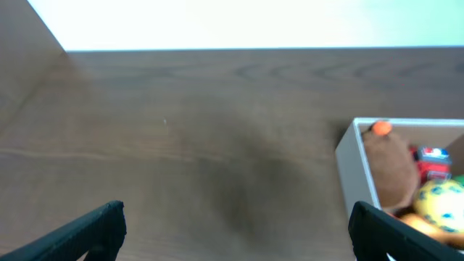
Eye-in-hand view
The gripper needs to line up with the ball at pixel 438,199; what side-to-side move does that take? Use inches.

10.0 in to the right, more or less.

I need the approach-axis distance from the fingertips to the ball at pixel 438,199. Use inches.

6.0 in.

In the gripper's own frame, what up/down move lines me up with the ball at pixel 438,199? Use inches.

In the end effector's frame, the vertical correction needed to align with the ball at pixel 438,199 is 5.1 in down.

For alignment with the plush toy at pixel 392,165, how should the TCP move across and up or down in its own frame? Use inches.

It's 8.6 in to the right and 4.4 in down in the gripper's frame.

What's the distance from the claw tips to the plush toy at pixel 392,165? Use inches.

I'd put it at 12.3 in.

